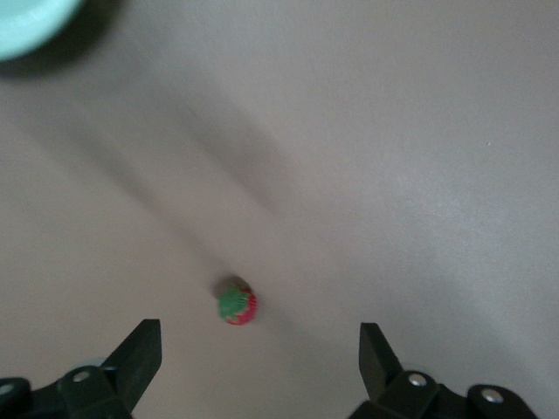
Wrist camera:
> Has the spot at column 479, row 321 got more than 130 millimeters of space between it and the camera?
Yes
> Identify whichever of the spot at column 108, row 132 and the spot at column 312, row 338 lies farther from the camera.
spot at column 312, row 338
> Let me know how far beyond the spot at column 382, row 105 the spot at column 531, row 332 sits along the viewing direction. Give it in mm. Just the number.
46
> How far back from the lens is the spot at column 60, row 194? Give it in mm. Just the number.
275
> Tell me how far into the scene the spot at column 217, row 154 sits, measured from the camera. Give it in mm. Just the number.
258
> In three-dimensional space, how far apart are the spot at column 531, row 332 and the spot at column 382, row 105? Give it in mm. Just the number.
234
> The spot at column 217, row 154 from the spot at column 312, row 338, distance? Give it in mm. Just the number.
180
